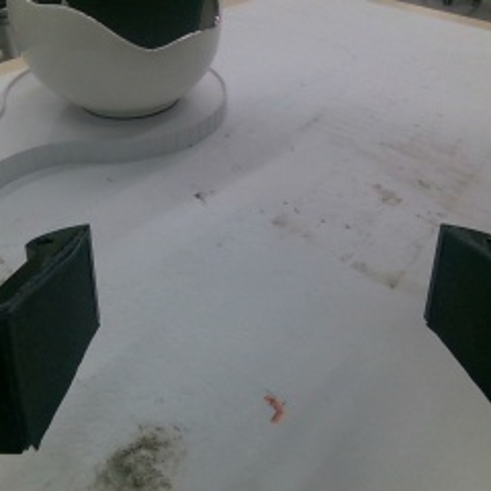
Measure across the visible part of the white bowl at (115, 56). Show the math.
Actual span: about 11.2 cm
Opposite edges: (23, 53), (204, 73)
Span in pixels = sqrt((204 - 23)^2 + (73 - 53)^2) = 182 px
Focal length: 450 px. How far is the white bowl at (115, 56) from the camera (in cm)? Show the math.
Distance from the camera = focal length * actual span / span in pixels = 450 * 11.2 / 182 = 27.7 cm
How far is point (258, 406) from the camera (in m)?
0.173
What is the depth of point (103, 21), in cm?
27.9
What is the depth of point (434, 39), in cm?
52.8
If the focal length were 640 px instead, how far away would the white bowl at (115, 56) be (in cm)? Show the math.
Distance from the camera = focal length * actual span / span in pixels = 640 * 11.2 / 182 = 39.4 cm
